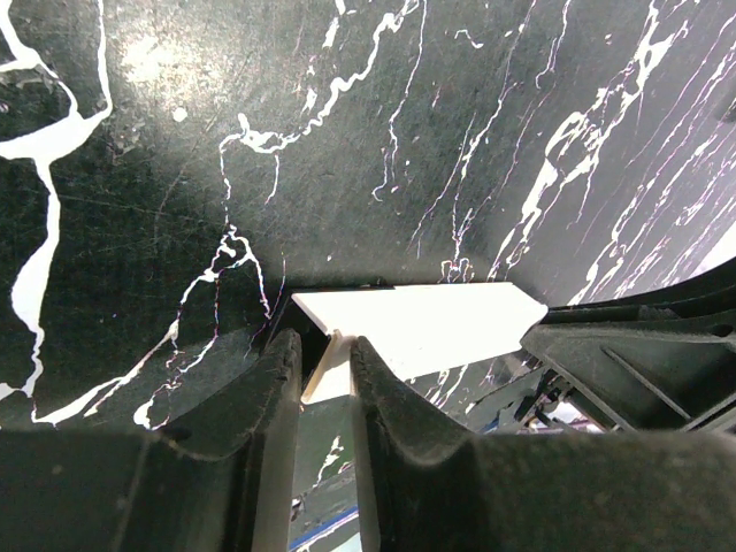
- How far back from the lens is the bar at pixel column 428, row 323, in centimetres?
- 18.1 centimetres.
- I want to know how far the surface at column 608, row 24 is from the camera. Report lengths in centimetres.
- 17.9 centimetres.
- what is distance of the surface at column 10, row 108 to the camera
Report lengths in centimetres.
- 7.7 centimetres.
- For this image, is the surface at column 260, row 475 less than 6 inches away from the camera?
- Yes.
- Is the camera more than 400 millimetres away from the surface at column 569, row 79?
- No.
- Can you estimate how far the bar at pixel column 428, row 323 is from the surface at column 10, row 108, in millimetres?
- 138 millimetres.
